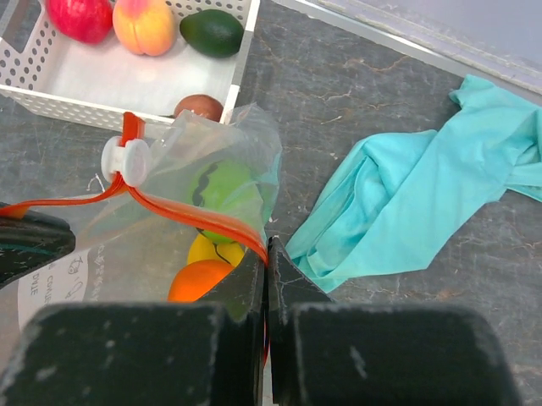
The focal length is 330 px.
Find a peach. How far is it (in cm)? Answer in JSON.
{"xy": [144, 23], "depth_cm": 42.5}
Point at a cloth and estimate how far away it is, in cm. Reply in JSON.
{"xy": [403, 190], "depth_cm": 41.4}
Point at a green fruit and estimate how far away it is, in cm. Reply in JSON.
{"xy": [212, 31], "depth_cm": 43.6}
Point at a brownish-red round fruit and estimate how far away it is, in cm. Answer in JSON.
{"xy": [201, 105], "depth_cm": 41.0}
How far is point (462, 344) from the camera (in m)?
0.032
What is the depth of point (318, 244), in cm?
41.7
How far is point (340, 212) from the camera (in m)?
0.429
